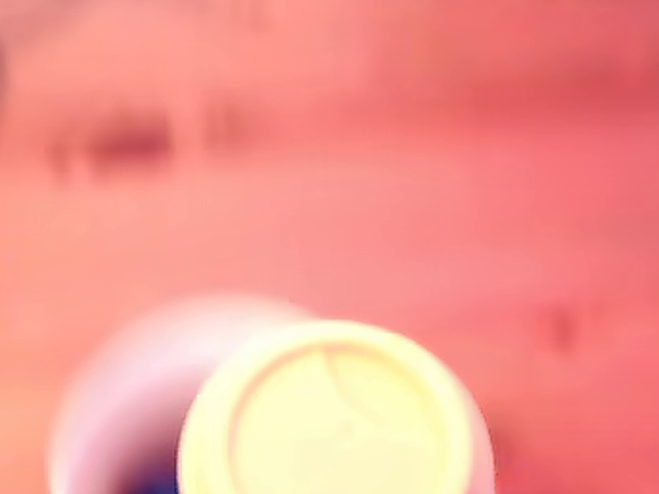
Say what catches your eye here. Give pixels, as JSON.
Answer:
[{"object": "coffee cup", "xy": [119, 485]}]

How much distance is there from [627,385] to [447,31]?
0.652ft

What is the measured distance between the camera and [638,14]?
1.450ft

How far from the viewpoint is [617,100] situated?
1.331 ft

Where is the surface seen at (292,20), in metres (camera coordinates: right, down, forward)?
(-0.019, -0.111, 0.433)

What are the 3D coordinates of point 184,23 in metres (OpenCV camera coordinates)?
(-0.071, -0.109, 0.430)

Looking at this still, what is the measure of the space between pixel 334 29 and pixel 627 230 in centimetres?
16.9

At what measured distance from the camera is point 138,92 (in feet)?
1.31

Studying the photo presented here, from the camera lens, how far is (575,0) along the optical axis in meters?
0.45

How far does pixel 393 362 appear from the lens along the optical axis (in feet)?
0.33

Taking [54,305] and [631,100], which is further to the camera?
[631,100]

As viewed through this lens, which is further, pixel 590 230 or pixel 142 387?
pixel 590 230

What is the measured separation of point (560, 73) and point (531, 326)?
0.469 feet

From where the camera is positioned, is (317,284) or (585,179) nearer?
(317,284)

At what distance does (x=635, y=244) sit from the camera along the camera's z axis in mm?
355

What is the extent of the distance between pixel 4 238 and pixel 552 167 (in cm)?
23.0

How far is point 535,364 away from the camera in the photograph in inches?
12.53

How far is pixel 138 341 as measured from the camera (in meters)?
0.32
